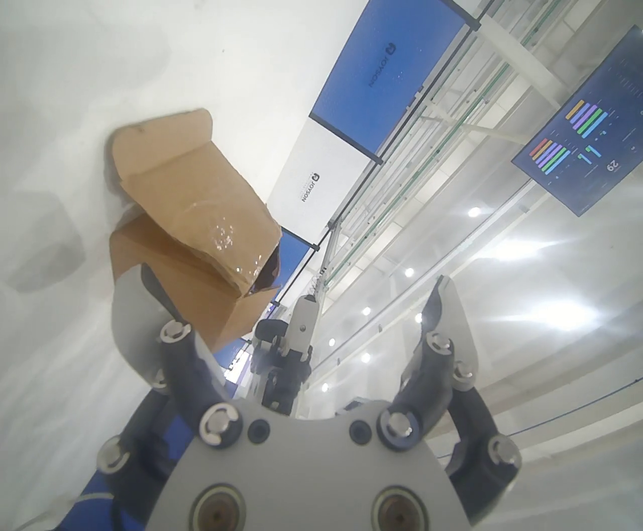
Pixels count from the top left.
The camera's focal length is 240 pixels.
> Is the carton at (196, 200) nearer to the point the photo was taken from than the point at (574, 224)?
yes
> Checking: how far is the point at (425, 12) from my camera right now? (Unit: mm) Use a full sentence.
Looking through the camera, the point at (425, 12) is about 2015mm away.
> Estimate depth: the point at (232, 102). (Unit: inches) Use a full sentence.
Seen from the camera, the point at (232, 102) lies at a depth of 6.9in.
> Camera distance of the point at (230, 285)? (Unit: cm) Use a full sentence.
The point at (230, 285) appears at a camera distance of 14.3cm.
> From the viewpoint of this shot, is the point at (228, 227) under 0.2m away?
yes
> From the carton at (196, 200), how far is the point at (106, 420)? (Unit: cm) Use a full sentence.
Taking depth into account, the carton at (196, 200) and the point at (106, 420) are 36.1cm apart.
